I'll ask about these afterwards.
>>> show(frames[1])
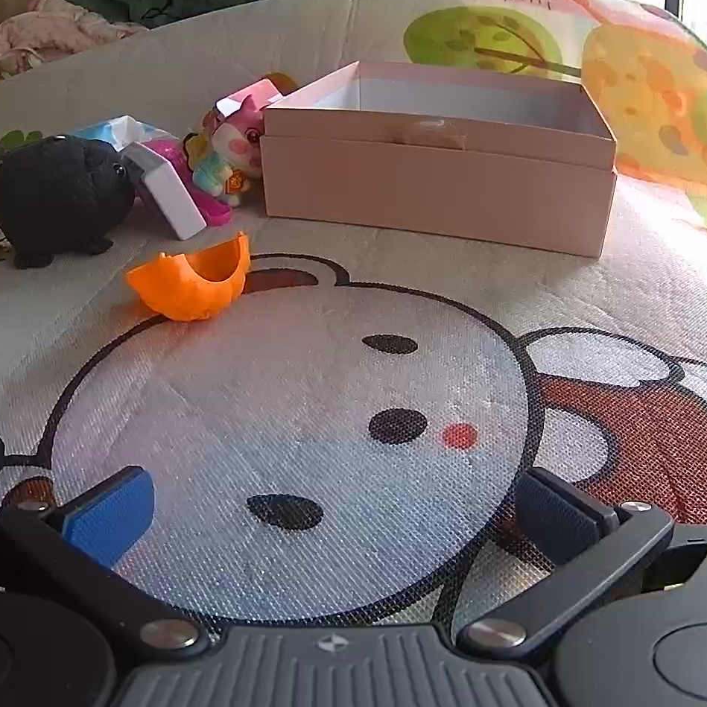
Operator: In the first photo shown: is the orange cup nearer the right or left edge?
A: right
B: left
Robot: B
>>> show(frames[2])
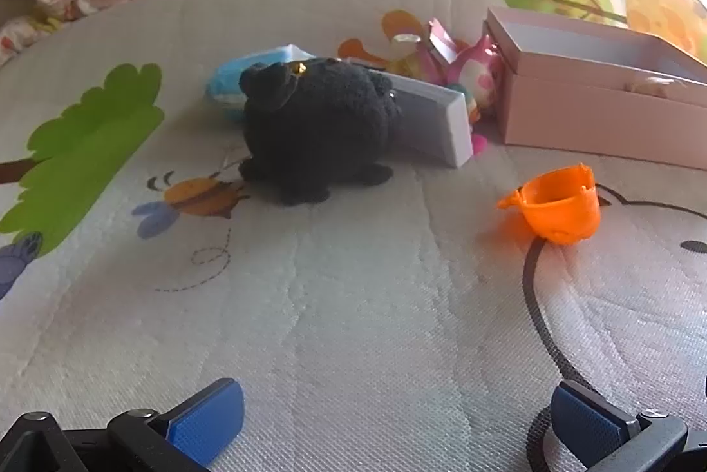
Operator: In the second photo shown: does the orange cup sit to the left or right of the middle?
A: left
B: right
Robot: B
